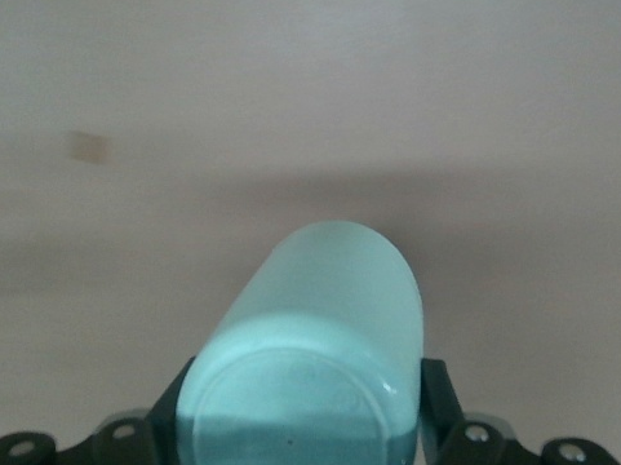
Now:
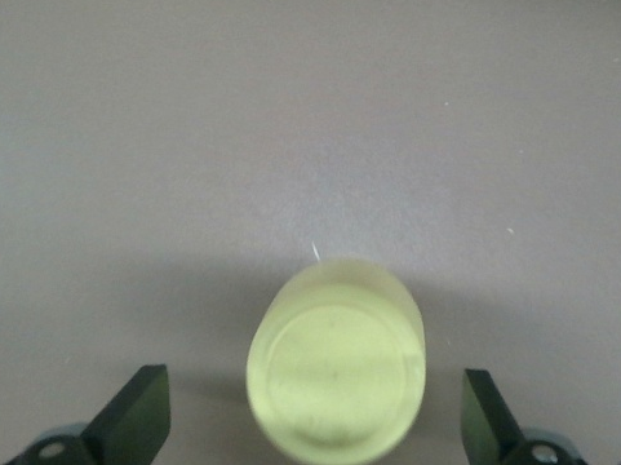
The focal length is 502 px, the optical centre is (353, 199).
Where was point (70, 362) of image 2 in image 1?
out of view
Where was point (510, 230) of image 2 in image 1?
out of view
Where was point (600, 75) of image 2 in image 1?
out of view
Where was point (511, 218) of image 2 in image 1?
out of view
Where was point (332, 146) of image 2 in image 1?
out of view
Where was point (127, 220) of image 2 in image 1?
out of view
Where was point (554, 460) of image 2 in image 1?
on the gripper
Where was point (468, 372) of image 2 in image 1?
on the gripper
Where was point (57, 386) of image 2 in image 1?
out of view
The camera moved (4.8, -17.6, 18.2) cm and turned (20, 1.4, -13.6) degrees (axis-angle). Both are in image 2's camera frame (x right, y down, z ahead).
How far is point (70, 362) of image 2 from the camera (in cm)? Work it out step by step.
In image 1: out of view, so can't triangulate
Depth by eye ≈ 23.5 cm
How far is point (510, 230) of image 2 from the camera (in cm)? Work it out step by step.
In image 1: out of view, so can't triangulate
Depth by eye ≈ 24.2 cm
